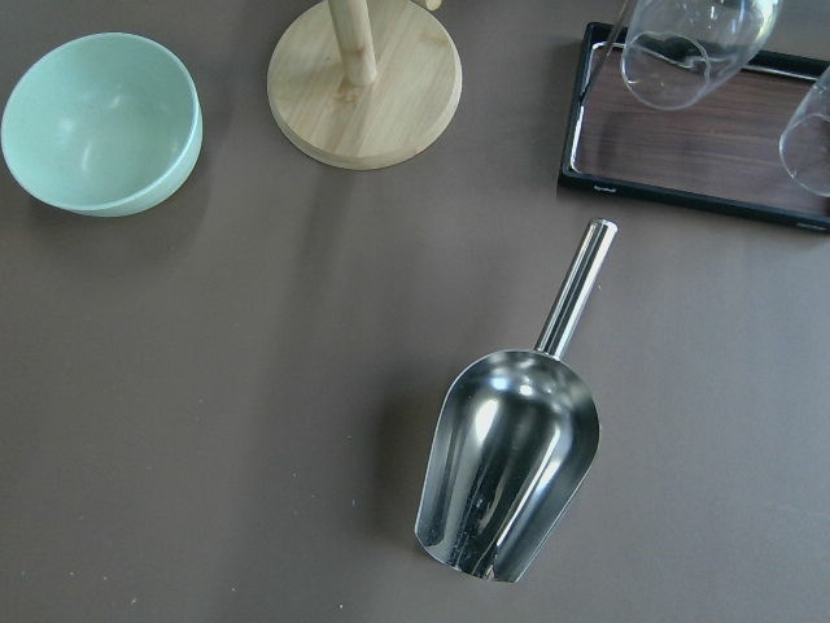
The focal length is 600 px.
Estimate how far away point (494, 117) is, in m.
0.456
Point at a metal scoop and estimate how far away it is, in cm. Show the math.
Location: (516, 434)
Edges: (456, 567), (612, 223)
Span in pixels = √((612 − 456)² + (567 − 223)²) = 378 px
Actual span ≈ 23.5 cm
Depth = focal length × actual span / span in pixels = 600 × 23.5 / 378 = 37.3 cm
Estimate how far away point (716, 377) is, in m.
0.405
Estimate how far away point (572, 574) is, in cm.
37.9
